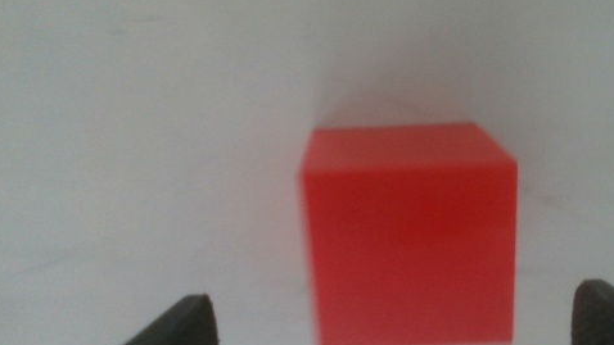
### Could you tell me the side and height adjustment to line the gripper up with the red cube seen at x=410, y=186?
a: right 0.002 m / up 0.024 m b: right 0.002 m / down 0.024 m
a

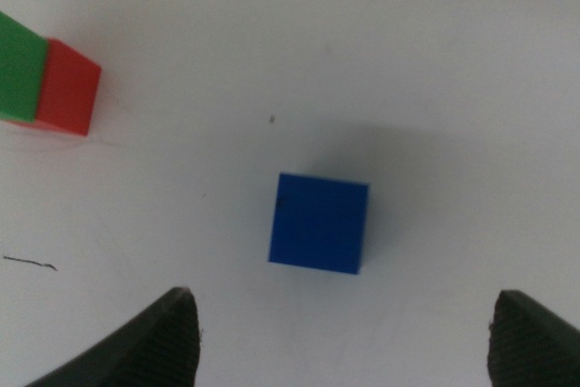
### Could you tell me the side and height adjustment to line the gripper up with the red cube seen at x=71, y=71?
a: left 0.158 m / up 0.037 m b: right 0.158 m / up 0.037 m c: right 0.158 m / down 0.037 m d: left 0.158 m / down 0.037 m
a

